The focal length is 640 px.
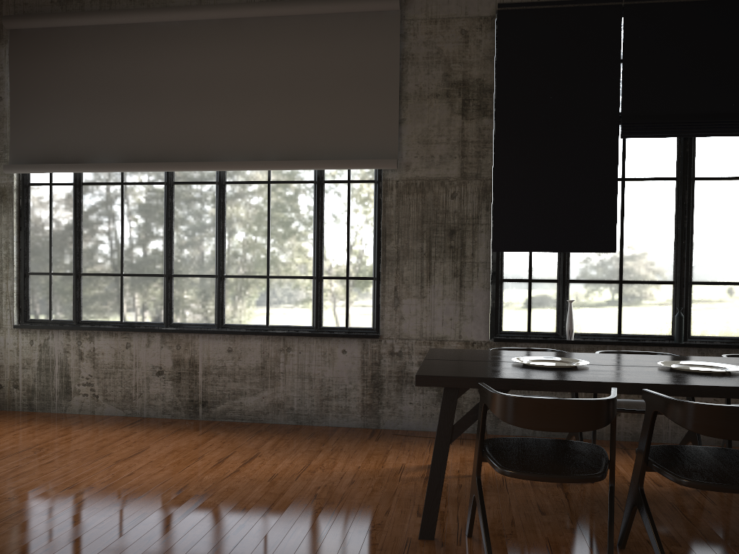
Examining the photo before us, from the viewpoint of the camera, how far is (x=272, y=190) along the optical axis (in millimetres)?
7006

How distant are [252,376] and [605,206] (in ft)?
13.4

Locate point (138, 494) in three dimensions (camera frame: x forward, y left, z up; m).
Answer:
(4.62, 1.67, -1.42)

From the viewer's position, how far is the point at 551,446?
3810 mm

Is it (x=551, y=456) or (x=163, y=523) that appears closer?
(x=551, y=456)

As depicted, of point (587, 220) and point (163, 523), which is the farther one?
point (587, 220)

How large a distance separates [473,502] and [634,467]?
938mm

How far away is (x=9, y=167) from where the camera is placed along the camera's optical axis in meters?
7.20

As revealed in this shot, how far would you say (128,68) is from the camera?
7.07 meters

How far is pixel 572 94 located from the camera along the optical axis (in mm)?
6433

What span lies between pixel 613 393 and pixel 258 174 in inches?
189

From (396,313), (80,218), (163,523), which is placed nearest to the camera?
(163,523)

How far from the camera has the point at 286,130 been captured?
683cm

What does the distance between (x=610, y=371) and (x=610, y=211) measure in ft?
8.95

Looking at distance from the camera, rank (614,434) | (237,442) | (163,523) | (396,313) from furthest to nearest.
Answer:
(396,313) → (237,442) → (163,523) → (614,434)

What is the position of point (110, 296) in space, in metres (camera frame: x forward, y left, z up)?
(7.32, 2.97, 0.01)

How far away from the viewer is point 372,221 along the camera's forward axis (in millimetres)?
6849

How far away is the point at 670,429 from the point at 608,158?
2770 millimetres

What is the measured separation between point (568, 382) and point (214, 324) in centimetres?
446

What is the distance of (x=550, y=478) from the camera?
10.8 feet

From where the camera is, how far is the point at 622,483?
504 centimetres

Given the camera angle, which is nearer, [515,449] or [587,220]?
[515,449]

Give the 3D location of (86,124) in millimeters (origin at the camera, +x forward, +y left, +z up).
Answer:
(7172, 3168, 1943)
